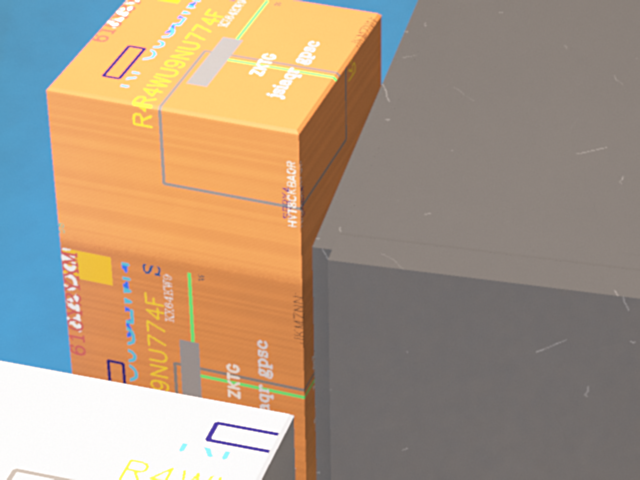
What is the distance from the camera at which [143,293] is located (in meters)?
0.64

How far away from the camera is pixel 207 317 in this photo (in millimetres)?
634

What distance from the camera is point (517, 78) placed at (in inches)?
16.77

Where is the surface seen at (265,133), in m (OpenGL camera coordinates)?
(-0.014, 0.027, -0.594)

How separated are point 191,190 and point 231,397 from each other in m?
0.07

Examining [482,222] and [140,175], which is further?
[140,175]

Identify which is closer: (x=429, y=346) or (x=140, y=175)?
(x=429, y=346)

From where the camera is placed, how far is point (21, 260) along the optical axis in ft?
8.03

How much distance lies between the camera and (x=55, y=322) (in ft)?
7.73

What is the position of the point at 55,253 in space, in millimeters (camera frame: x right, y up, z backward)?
(-277, -14, -2458)

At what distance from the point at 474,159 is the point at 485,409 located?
0.04 meters

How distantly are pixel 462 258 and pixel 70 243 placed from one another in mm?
274

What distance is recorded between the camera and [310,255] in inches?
24.37

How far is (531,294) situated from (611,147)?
1.78 inches

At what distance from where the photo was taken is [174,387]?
0.65 metres

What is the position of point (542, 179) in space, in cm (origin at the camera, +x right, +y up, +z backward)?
(3.8, 1.0, -39.8)

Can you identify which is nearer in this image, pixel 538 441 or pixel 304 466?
pixel 538 441

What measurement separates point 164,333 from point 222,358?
17 millimetres

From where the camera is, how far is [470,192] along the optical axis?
0.40 m

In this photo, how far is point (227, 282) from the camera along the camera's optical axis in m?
0.62

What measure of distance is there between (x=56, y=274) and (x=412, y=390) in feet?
6.75
